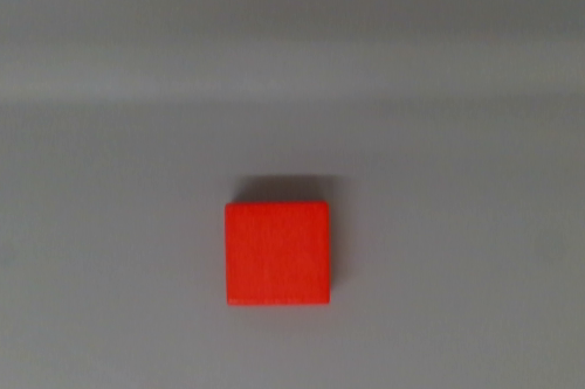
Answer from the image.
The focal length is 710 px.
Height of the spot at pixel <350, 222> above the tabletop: 0 millimetres
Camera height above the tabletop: 325 millimetres
